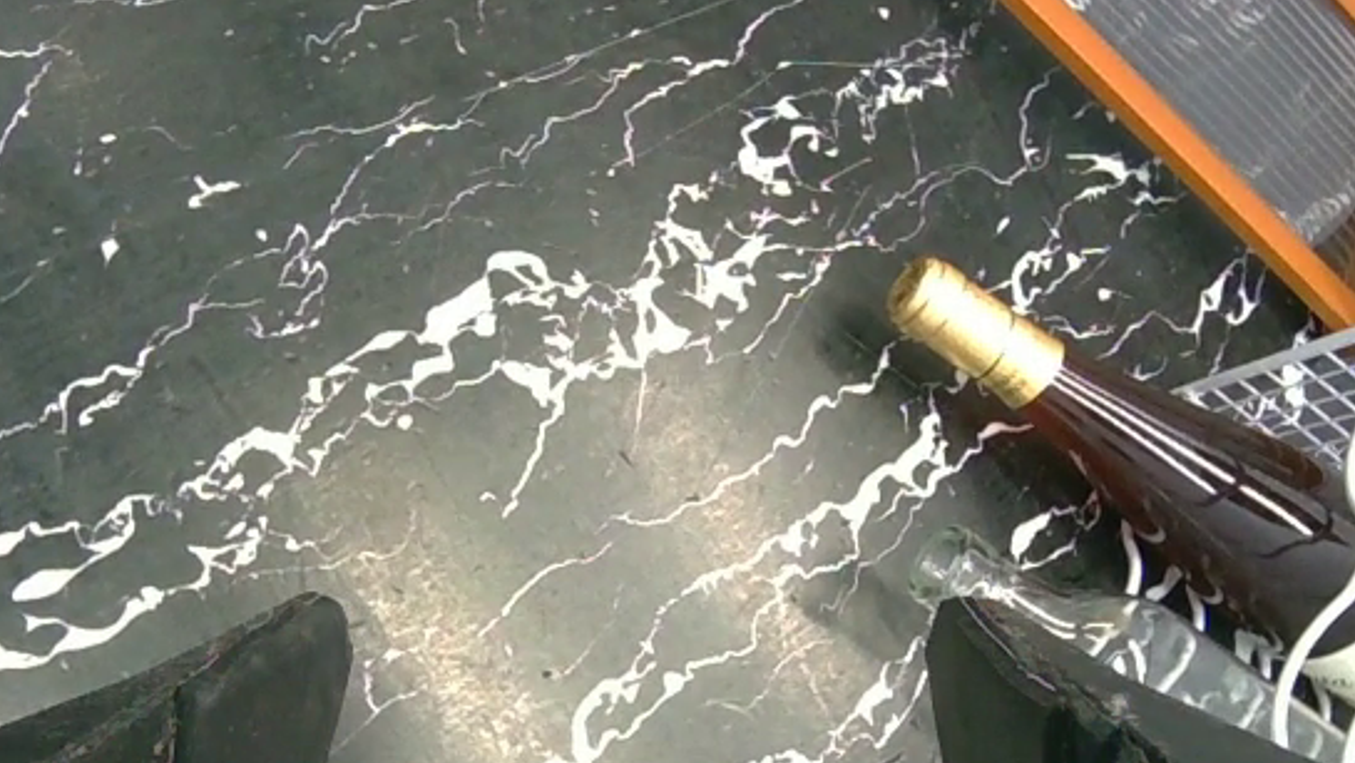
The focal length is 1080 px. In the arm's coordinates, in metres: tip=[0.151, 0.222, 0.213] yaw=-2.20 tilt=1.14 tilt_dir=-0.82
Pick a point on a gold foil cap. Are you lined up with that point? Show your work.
Gold foil cap: pixel (953, 314)
Where the gripper would land, going straight down: (415, 689)
Gap right in the image ≈ 0.175 m
Gap up in the image ≈ 0.132 m
Image right, in the arm's axes = (cos(yaw), sin(yaw)) = (cos(-2.20), sin(-2.20)) = (-0.589, -0.808)
Image up, in the arm's axes = (-sin(yaw), cos(yaw)) = (0.808, -0.589)
Move = gap right × image right + gap up × image up = 0.175 × (-0.589, -0.808) + 0.132 × (0.808, -0.589) = (0.004, -0.219) m
Goal = tip + move = (0.151, 0.222) + (0.004, -0.219) = (0.155, 0.003) m
Distance to move = √(0.004² + (-0.219)²) = 0.219 m
Lined up (within 0.02 m)? 0.219 ≥ 0.02, so no
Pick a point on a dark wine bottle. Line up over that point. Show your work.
Dark wine bottle: pixel (1239, 505)
Where the gripper would land, going straight down: (415, 689)
Gap right in the image ≈ 0.293 m
Gap up in the image ≈ 0.068 m
Image right, in the arm's axes = (cos(yaw), sin(yaw)) = (cos(-2.20), sin(-2.20)) = (-0.589, -0.808)
Image up, in the arm's axes = (-sin(yaw), cos(yaw)) = (0.808, -0.589)
Move = gap right × image right + gap up × image up = 0.293 × (-0.589, -0.808) + 0.068 × (0.808, -0.589) = (-0.118, -0.277) m
Goal = tip + move = (0.151, 0.222) + (-0.118, -0.277) = (0.033, -0.055) m
Distance to move = √((-0.118)² + (-0.277)²) = 0.301 m
Lined up to begin with (within 0.02 m)? 0.301 ≥ 0.02, so no
